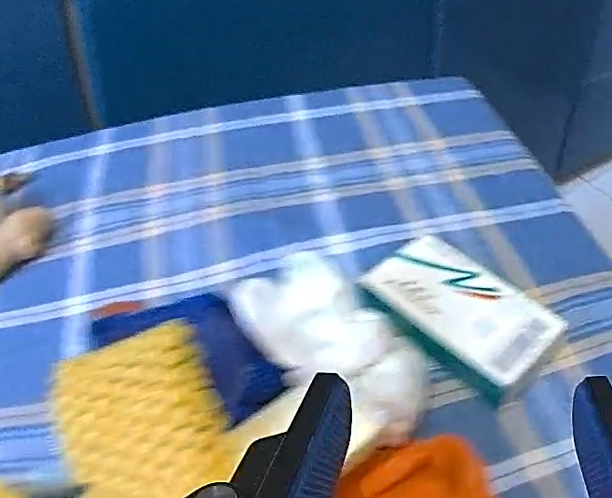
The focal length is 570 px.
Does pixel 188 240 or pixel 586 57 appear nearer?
pixel 188 240

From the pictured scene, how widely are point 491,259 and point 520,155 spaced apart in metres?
0.115

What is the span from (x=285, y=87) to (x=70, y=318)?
1.542 feet

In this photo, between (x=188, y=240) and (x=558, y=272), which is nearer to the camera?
(x=558, y=272)

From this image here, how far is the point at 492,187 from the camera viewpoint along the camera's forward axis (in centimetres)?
35.4

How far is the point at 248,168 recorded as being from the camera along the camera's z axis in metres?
0.388

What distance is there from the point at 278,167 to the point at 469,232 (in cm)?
13.7

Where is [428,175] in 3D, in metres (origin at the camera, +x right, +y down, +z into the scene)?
(0.080, -0.048, 0.367)

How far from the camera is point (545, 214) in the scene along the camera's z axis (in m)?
0.333

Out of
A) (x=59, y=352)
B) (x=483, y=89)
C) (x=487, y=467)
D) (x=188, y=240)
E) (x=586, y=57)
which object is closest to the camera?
(x=487, y=467)

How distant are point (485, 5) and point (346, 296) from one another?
69.5 cm

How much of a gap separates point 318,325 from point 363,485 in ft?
0.213

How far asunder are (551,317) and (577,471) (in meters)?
0.075

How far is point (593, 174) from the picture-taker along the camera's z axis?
1.227 metres

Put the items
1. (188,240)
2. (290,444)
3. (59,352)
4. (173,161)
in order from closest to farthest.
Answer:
(290,444) < (59,352) < (188,240) < (173,161)

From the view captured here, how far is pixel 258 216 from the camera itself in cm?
34.9

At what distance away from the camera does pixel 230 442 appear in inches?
6.93

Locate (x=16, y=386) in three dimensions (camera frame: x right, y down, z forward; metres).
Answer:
(-0.158, 0.070, 0.272)

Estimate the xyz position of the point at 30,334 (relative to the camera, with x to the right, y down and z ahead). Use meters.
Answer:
(-0.159, 0.046, 0.297)

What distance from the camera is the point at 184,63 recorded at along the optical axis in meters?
0.610

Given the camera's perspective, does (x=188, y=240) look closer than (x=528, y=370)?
No

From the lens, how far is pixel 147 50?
0.578m

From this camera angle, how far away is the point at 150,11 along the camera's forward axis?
55.2 centimetres
